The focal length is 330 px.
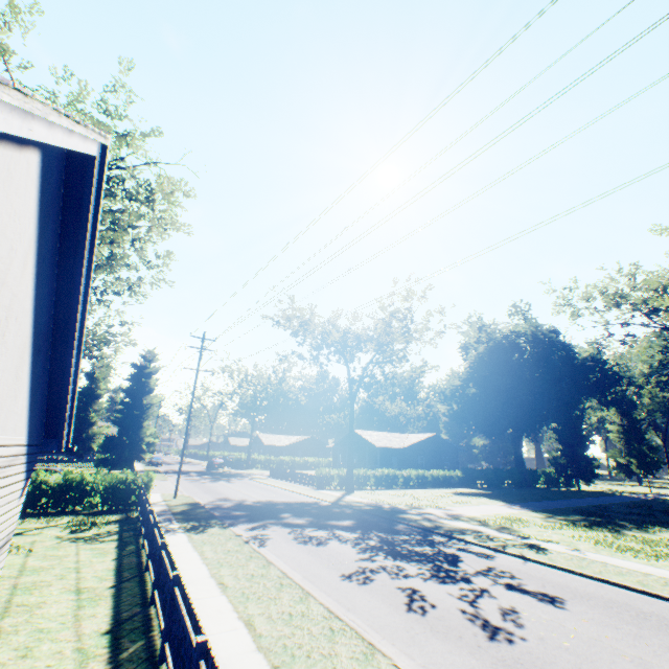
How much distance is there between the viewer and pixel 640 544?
51.4 ft

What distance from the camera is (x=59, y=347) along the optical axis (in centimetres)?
653

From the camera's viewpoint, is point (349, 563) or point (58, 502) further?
point (58, 502)

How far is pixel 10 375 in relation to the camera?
4824 millimetres

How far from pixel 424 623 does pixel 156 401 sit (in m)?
46.4

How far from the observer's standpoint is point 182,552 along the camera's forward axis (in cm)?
1123

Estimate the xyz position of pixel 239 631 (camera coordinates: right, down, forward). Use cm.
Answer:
(-184, 580, 652)

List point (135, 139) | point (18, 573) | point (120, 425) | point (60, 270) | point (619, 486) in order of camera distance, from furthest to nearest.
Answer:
point (619, 486)
point (120, 425)
point (135, 139)
point (18, 573)
point (60, 270)

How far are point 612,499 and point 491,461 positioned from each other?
41.9 metres

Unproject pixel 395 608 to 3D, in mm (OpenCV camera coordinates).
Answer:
(1465, 6575, 8016)

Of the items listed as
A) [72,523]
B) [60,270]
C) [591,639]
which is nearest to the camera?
[60,270]

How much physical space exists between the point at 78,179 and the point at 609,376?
5701 centimetres

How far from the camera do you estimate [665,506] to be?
3089cm

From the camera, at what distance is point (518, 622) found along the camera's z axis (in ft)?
24.9

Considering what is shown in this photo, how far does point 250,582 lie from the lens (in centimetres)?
891

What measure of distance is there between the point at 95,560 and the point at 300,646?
8135 millimetres

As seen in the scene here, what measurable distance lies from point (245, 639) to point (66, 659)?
293cm

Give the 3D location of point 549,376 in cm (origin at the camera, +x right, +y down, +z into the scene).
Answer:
(2932, 578, 4566)

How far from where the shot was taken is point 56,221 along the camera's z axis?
521 centimetres

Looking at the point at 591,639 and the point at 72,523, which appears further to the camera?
the point at 72,523

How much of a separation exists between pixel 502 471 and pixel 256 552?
1737 inches

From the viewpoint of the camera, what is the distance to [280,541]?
13.4 metres

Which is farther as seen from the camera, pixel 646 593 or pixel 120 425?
pixel 120 425
